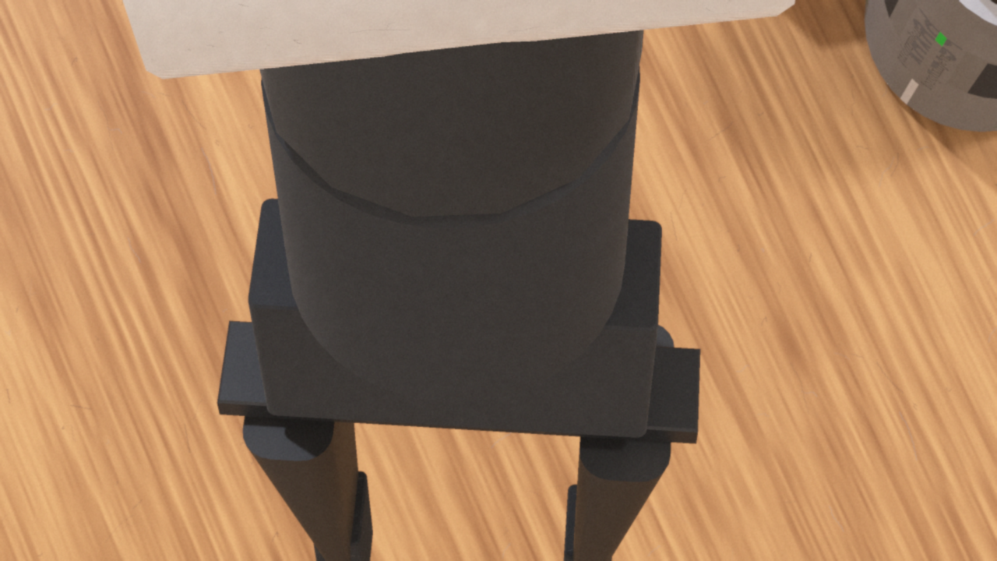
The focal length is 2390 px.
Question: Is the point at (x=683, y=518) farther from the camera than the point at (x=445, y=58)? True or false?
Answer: True.

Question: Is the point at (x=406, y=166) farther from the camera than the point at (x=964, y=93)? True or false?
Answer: False.

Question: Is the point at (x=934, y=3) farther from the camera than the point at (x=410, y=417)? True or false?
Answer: True.

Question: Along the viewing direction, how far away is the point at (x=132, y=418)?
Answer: Roughly 760 millimeters.

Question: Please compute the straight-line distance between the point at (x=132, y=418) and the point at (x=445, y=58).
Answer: Roughly 440 millimeters.

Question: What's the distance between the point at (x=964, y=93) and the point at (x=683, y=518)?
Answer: Roughly 158 millimeters.

